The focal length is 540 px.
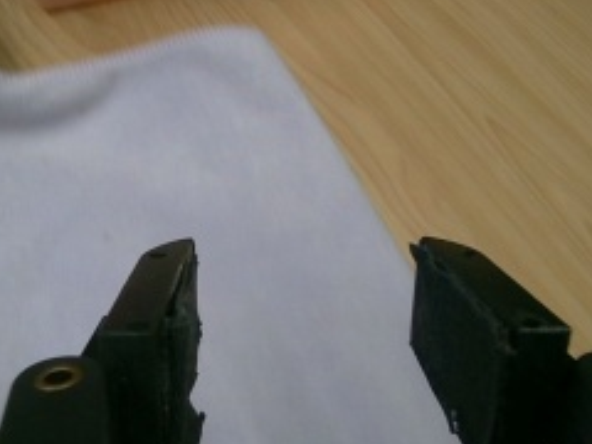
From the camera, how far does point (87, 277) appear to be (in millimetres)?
215

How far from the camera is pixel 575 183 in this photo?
0.285 meters

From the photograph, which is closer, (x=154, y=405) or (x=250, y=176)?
(x=154, y=405)

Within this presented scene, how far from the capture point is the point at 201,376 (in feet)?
0.654

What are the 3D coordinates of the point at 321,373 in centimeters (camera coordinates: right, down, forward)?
(1.0, 5.9, 20.6)

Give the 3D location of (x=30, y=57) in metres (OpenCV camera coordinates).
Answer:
(-0.144, -0.089, 0.284)

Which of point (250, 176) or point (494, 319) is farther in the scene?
point (250, 176)

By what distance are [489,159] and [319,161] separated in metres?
0.090

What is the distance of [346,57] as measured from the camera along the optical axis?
1.041ft

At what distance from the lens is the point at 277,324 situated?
0.215 metres

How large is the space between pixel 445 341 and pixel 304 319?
132mm

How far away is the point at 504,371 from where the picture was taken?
0.072 metres

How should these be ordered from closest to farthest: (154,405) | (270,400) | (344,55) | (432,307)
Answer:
(154,405)
(432,307)
(270,400)
(344,55)

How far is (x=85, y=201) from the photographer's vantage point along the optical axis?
0.775 feet

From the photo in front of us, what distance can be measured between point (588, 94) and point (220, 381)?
0.273 m

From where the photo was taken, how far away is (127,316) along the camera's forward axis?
72 mm

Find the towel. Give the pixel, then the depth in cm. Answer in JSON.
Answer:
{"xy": [45, 230], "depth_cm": 22.5}

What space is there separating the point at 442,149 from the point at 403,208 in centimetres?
4.8
